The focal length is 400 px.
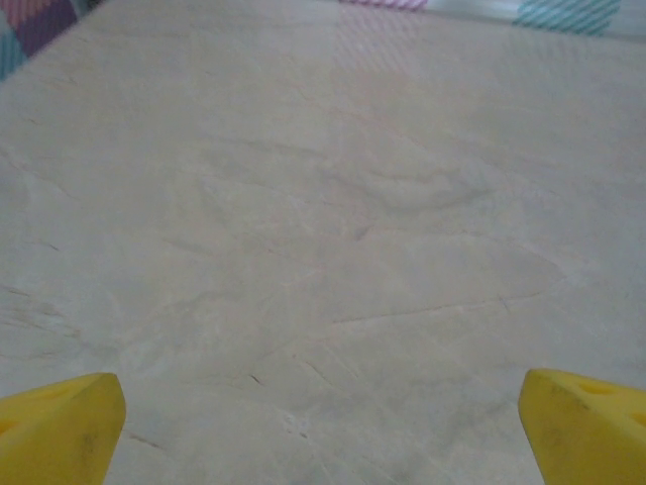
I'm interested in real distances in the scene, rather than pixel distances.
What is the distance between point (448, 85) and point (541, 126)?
0.073 m

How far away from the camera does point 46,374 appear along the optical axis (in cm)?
15.2

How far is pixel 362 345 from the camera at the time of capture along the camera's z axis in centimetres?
16.7

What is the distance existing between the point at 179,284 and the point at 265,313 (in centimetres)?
4.3

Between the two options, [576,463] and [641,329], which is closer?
[576,463]

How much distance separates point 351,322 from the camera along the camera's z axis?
17.3 cm

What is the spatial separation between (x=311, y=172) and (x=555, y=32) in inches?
12.07

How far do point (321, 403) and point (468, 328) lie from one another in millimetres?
73

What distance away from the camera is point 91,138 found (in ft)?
0.785

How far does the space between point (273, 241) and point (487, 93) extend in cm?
21.1

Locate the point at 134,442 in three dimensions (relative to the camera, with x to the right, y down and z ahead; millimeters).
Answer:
(-65, 70, 139)

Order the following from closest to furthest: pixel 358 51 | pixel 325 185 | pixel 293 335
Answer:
pixel 293 335
pixel 325 185
pixel 358 51

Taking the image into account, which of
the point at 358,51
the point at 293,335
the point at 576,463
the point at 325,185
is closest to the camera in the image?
the point at 576,463

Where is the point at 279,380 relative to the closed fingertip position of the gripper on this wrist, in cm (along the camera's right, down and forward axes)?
(-1.6, 1.9, 6.3)

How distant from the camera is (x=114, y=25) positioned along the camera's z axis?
0.330m

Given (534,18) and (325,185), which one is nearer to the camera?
(325,185)

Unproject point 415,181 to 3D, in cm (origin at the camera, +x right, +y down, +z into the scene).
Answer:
(5.7, -3.6, 23.1)

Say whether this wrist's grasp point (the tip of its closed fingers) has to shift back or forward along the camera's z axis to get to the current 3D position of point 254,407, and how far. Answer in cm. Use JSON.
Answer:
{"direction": "forward", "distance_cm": 5.6}

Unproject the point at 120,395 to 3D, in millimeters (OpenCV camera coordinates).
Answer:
(-47, 36, 94)

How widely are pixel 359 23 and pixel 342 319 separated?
0.975 ft

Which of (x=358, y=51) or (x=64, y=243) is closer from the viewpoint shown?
(x=64, y=243)

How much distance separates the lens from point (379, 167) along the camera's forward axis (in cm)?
23.7

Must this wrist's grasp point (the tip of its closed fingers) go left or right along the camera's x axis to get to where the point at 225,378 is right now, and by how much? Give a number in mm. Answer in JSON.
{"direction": "left", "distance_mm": 37}

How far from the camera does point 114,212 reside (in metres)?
0.204

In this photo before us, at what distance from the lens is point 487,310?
0.180 meters

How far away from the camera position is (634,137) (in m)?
0.271

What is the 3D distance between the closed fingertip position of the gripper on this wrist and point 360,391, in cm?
6.8
